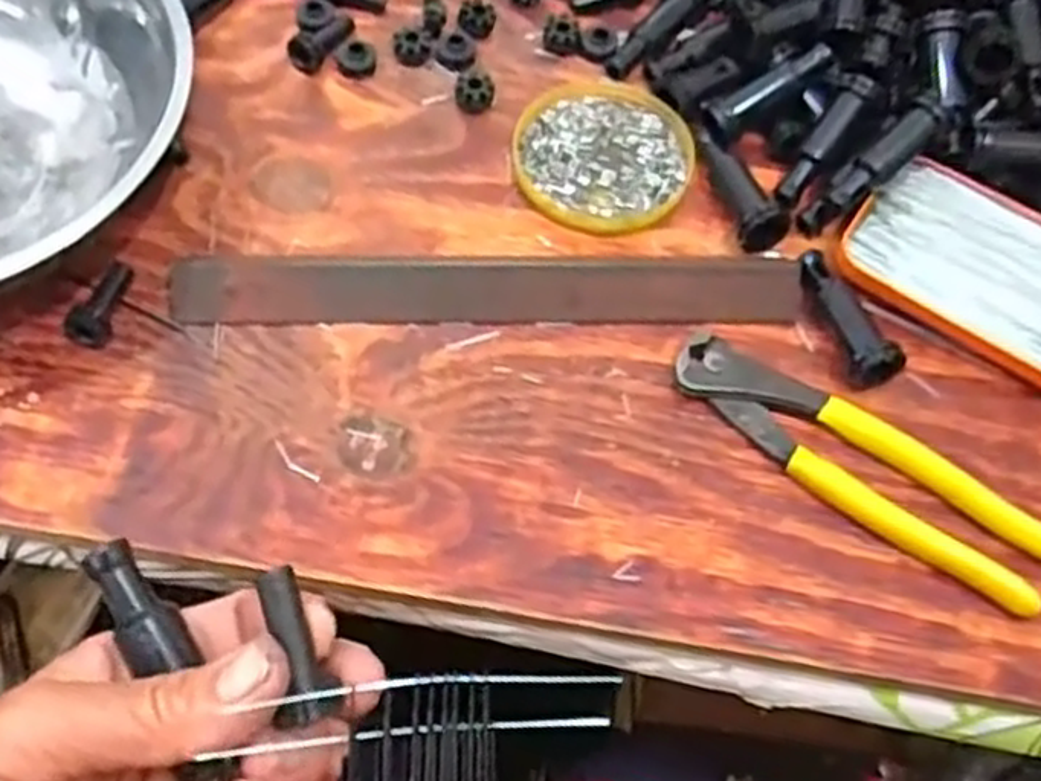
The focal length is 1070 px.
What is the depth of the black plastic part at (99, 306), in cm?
44.6
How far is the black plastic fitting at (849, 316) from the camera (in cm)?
46.3
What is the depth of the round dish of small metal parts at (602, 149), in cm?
51.0
